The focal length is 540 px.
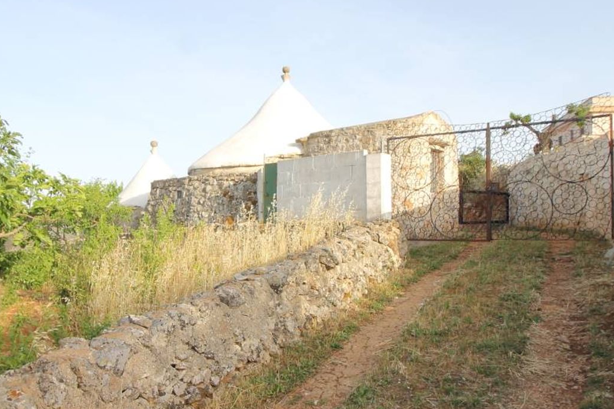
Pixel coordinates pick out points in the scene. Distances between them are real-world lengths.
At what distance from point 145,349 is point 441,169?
1191 centimetres

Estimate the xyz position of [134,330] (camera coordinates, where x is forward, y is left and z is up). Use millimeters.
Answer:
(3770, 1218, -892)

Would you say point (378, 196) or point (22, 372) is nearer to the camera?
point (22, 372)

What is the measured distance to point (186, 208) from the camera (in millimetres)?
15168

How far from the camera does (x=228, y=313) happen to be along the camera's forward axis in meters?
4.69

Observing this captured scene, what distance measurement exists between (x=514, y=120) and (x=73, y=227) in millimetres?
9265

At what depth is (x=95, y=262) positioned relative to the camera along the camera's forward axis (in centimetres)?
609

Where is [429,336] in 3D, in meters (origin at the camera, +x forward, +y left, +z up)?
(5.23, -1.18, -1.29)

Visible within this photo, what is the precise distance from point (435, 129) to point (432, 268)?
6.16 m

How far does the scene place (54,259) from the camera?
632 centimetres

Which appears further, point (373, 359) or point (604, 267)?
point (604, 267)

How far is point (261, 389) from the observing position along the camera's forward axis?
14.1 feet

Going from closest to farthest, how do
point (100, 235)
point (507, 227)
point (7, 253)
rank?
point (7, 253) → point (100, 235) → point (507, 227)

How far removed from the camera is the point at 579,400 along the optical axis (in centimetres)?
380

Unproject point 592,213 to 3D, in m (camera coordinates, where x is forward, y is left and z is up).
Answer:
(11.80, -6.09, -0.21)

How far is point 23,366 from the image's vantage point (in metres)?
3.08

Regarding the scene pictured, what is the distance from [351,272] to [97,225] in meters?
3.50

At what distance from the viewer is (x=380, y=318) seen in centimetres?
635

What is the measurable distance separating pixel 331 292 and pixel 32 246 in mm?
3416

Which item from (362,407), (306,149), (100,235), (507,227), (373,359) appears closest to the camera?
(362,407)

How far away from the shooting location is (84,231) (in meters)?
7.25

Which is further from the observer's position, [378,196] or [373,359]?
[378,196]

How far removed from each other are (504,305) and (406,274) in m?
2.49
